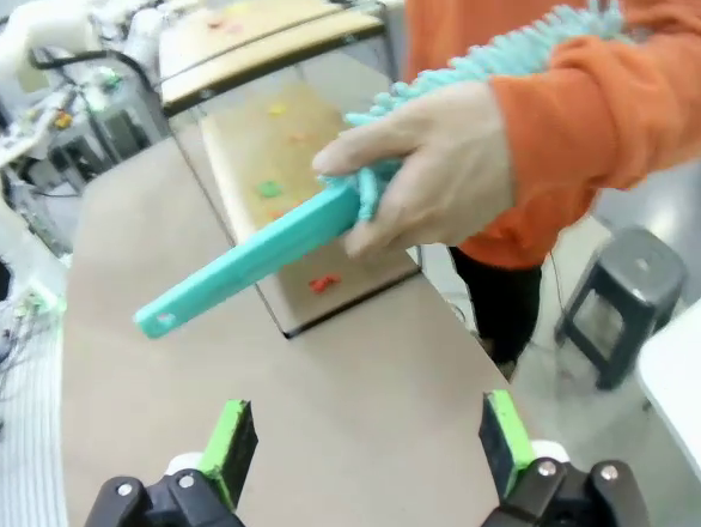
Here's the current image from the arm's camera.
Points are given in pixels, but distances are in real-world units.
Prompt: need distance the point at (138,188) to the point at (382,347)
Response: About 825 mm.

Prompt: How far off is the grey stool at pixel (610,301) from whoever took this picture?
Response: 1054 mm or so.

Prompt: From the camera, how far is the point at (382,347)?
Response: That's 526 mm.

Prompt: Tell me how far into the scene the point at (620,73) sits, measured from the camera.
Response: 200 mm.

Prompt: Any idea how far the grey stool at pixel (610,301) is from the point at (62,353)?
Response: 1319 mm

Prompt: How much is the distance from the point at (550,412) to the point at (524,86)?
Response: They're about 1209 mm apart.

Prompt: Tell me the distance from the camera to the point at (550,412).
Response: Estimated at 1165 mm.

